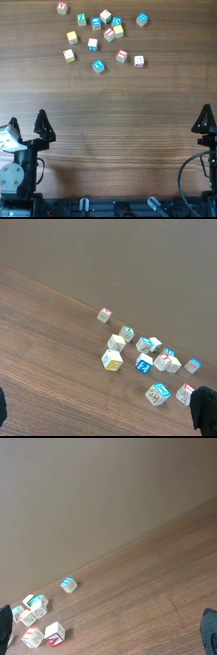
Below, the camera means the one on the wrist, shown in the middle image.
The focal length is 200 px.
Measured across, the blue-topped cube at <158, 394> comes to 42 mm.
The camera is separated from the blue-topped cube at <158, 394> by 373 mm.
